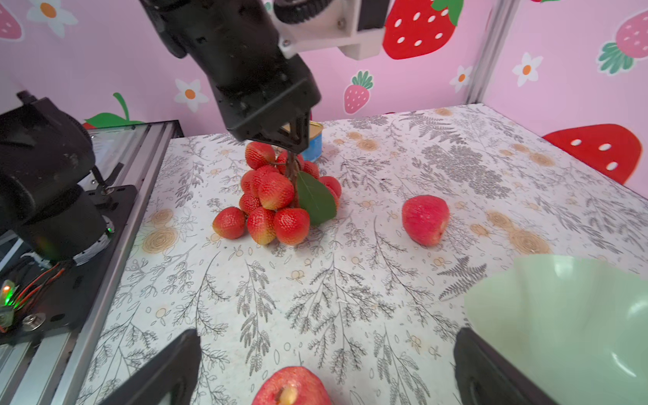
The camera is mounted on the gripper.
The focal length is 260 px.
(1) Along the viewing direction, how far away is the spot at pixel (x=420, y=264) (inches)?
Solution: 11.7 in
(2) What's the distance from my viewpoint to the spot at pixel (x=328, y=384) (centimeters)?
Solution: 21.3 cm
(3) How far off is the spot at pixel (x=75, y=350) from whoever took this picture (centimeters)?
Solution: 23.0 cm
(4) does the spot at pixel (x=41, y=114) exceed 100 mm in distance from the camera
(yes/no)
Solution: yes
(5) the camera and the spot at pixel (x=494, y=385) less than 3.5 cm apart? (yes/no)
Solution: no
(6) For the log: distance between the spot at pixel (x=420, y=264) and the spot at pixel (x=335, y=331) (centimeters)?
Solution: 12.1 cm
